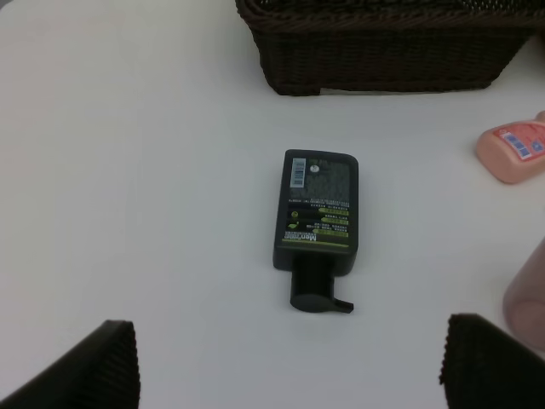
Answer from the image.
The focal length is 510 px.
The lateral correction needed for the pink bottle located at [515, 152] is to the right.
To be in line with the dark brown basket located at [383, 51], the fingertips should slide 3.8 inches to the right.
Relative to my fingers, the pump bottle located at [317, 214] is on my right.
